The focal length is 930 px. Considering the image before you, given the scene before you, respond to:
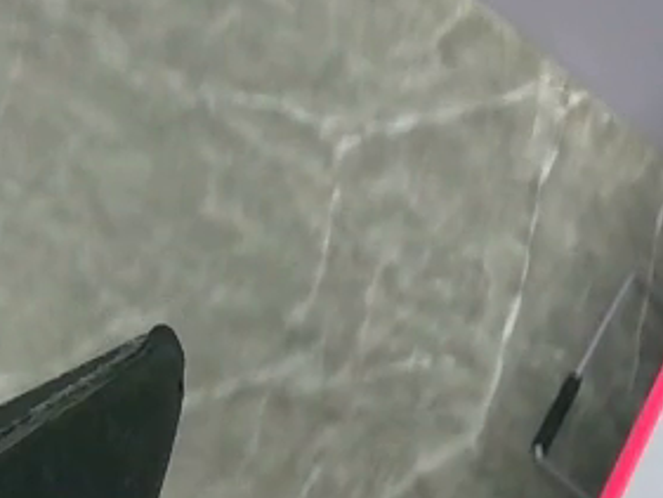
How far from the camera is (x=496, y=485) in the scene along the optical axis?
0.519 metres

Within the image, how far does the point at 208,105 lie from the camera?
50.8cm

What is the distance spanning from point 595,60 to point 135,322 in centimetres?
34.6

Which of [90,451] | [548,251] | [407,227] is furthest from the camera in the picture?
[548,251]

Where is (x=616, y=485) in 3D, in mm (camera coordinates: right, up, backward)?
(103, -85, -321)

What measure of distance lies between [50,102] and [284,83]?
125 millimetres

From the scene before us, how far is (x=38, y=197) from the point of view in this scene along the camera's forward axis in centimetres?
46.0

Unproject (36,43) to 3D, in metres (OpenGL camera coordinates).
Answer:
(-0.142, 0.101, -0.479)

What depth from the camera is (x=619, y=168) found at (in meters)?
0.623

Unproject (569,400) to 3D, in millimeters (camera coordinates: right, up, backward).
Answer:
(146, -93, -552)

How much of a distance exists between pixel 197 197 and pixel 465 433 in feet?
0.644

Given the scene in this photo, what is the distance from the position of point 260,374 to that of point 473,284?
144 mm

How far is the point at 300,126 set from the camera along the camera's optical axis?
0.527 metres

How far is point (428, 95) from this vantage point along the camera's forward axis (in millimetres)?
571

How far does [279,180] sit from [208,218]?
0.152 feet

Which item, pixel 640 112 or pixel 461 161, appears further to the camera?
pixel 640 112

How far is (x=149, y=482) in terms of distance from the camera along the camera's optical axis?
142 millimetres

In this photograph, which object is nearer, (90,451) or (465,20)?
(90,451)

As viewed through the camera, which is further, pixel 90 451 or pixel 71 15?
pixel 71 15

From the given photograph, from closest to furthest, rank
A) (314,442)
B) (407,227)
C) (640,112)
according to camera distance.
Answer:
1. (314,442)
2. (407,227)
3. (640,112)

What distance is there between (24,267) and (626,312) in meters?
0.364

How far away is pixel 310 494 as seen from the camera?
1.555 feet

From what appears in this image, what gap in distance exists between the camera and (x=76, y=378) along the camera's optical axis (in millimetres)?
128
